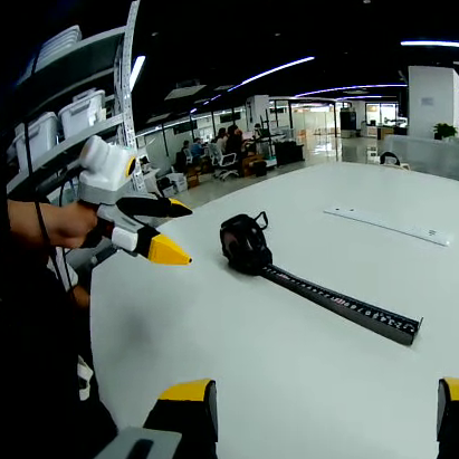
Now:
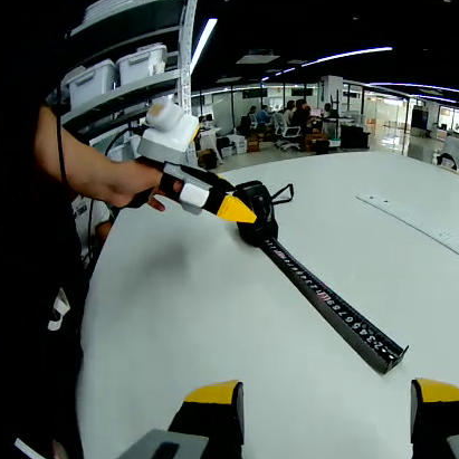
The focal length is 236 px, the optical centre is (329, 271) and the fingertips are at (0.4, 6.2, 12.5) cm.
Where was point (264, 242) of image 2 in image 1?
[262, 270]
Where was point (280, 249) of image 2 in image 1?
[281, 272]
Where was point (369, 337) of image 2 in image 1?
[389, 321]
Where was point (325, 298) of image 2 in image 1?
[341, 302]
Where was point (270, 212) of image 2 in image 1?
[263, 241]
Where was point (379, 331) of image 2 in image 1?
[395, 314]
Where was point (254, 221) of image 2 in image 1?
[250, 253]
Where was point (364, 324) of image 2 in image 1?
[381, 313]
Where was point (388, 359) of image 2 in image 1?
[411, 332]
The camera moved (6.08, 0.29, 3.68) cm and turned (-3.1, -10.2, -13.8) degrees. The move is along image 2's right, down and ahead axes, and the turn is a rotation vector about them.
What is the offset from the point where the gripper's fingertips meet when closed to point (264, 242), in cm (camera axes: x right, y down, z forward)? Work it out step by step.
Same point in image 1: (262, 270)
Lens distortion: small
Corrected for the turn = (262, 270) rotated by (3.1, 10.2, 13.8) degrees = (309, 247)
Disparity in x = 309 − 264 = 45 px
Pixels from centre = 309 − 329 = -20 px
Depth = (focal length × move right − pixels from centre × move ahead) ÷ disparity = (236 × 6.08 − (-20) × 3.68) ÷ 45 = (1434.88 − (-73.6)) ÷ 45 = 1508.48 ÷ 45 = 33.5 cm
Right of the camera ≈ -9.5 cm
Down from the camera ≈ -4.1 cm
From the fingertips = (right, down, depth) − fingertips = (-9.5, -4.1, 33.5) − (0.4, 6.2, 12.5) = (-9.9, -10.3, 21.0) cm
If I closed now, would that point be between the fingertips? no
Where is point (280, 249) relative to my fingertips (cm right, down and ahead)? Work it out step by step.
Same point in image 1: (281, 272)
Lens distortion: small
Corrected for the turn = (281, 272) rotated by (3.1, 10.2, 13.8) degrees = (326, 253)
Disparity in x = 326 − 280 = 46 px
Pixels from centre = 326 − 329 = -3 px
Depth = (focal length × move right − pixels from centre × move ahead) ÷ disparity = (236 × 6.08 − (-3) × 3.68) ÷ 46 = (1434.88 − (-11.04)) ÷ 46 = 1445.92 ÷ 46 = 31.4 cm
Right of the camera = (x − centre x) × depth ÷ focal length = (280 − 329) × 31.4 ÷ 236 = -6.5 cm
Down from the camera = (y − centre y) × depth ÷ focal length = (249 − 271) × 31.4 ÷ 236 = -2.9 cm
From the fingertips = (right, down, depth) − fingertips = (-6.5, -2.9, 31.4) − (0.4, 6.2, 12.5) = (-6.9, -9.1, 18.9) cm
If I closed now, would that point be between the fingertips? no
